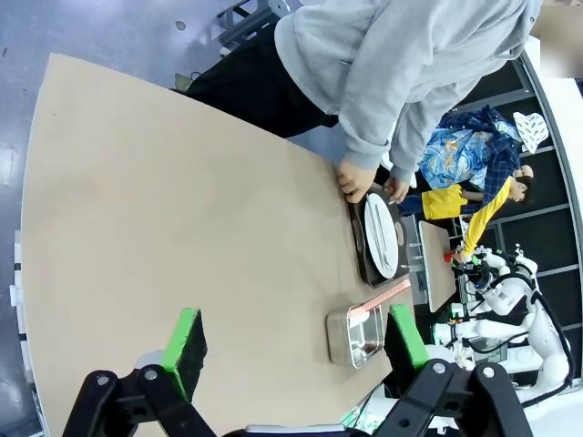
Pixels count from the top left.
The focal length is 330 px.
If I'm looking through this camera, how far away is the tray at column 360, row 259? Roughly is fine. -> 0.82 meters
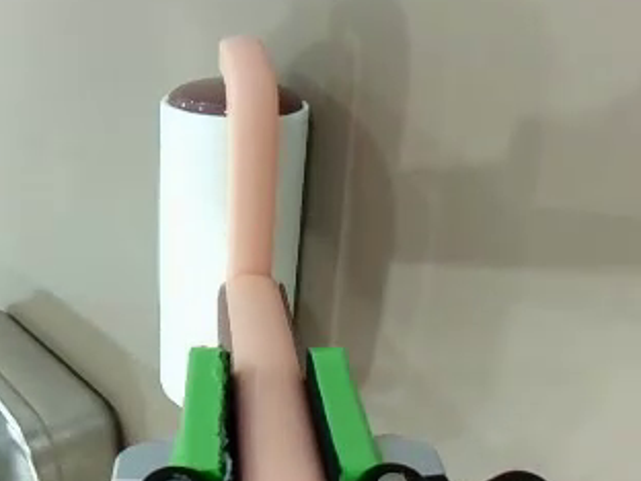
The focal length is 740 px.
If I'm looking through this camera, how far away is the roll at column 206, row 223? Roughly is fine. -> 0.20 meters
